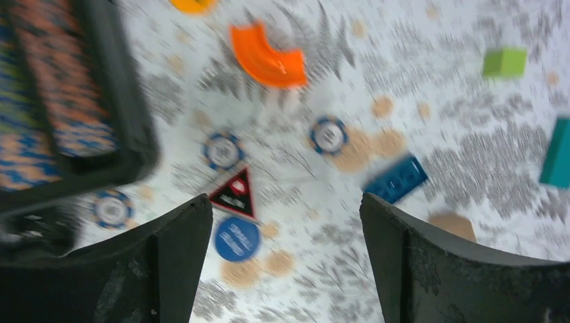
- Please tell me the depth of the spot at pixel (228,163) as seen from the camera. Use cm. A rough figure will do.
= 29
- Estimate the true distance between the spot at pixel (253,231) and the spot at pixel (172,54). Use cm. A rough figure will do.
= 19
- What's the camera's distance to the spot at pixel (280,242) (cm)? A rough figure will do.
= 31
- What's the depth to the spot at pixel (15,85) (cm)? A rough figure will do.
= 22
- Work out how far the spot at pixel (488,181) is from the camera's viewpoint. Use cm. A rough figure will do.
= 32
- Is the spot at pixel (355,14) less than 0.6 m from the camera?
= yes
